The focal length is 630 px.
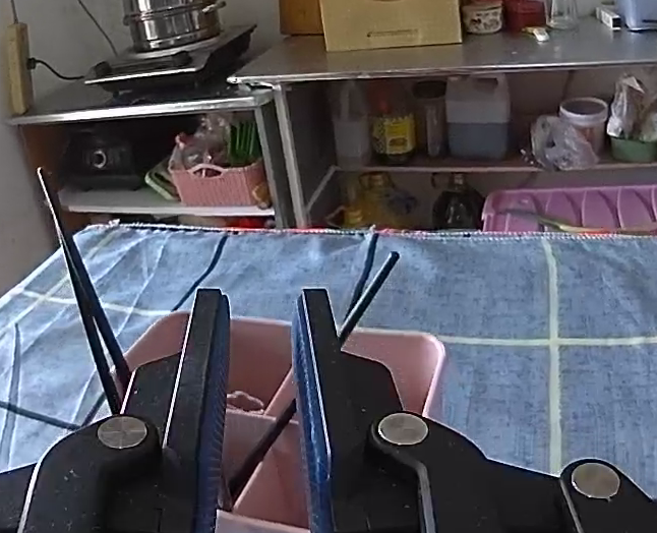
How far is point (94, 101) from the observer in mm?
1394

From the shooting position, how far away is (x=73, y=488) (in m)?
0.07

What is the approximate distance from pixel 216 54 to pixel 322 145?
0.36m

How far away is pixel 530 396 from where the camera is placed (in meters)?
0.42

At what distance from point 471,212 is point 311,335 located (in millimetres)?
1562

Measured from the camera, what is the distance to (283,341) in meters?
0.31

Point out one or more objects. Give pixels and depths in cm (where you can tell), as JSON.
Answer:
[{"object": "pink divided utensil holder", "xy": [400, 362]}, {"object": "chopsticks", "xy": [82, 285], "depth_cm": 26.5}]

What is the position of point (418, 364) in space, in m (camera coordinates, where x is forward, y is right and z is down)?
(0.281, 0.041, 0.045)

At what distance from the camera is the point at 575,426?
0.38 m

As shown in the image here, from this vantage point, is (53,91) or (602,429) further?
(53,91)

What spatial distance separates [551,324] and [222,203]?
1.04m

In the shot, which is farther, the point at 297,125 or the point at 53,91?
the point at 53,91

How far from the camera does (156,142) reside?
1537 millimetres

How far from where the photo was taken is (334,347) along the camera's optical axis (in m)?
0.10

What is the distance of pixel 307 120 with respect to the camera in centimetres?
142.7

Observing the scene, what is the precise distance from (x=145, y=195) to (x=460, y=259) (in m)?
1.11

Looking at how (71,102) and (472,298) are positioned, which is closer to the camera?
(472,298)

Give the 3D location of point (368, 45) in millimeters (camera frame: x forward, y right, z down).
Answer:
(1330, 96, -486)
